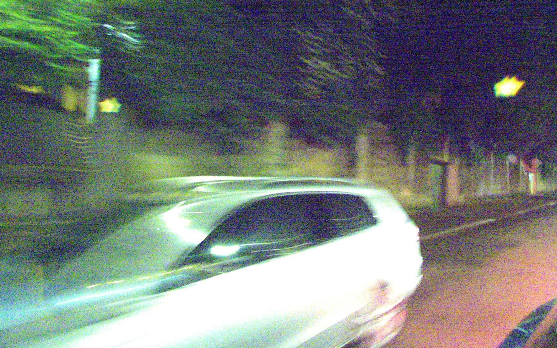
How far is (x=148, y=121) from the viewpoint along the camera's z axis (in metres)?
5.58

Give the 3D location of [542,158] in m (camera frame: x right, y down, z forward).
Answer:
(23.94, -1.38, 28.66)

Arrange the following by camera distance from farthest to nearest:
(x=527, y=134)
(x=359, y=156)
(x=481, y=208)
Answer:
(x=527, y=134), (x=481, y=208), (x=359, y=156)

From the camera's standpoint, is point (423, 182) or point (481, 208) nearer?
point (423, 182)

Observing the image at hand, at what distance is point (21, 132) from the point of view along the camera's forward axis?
6818 mm

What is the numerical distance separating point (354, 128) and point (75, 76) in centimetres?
637

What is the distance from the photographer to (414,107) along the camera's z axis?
11140 millimetres

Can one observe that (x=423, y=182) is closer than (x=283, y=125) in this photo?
No

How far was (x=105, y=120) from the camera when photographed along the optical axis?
5.10m

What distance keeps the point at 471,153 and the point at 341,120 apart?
38.0ft

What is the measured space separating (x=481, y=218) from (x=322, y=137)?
271 inches

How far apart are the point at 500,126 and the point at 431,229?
14490 mm

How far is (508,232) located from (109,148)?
33.2 ft

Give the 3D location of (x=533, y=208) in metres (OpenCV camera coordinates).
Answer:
(12.33, 1.63, 15.27)

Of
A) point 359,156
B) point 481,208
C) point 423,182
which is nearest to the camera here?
point 359,156

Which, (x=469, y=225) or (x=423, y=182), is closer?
(x=469, y=225)

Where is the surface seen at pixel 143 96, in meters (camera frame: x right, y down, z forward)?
(-2.33, -1.28, 5.32)

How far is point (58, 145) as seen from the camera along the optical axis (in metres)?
7.55

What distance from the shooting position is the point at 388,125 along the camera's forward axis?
444 inches

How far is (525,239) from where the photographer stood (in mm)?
7668

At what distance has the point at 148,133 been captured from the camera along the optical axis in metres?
5.57

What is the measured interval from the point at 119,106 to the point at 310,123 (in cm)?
435

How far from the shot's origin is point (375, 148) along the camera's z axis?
10.3 metres
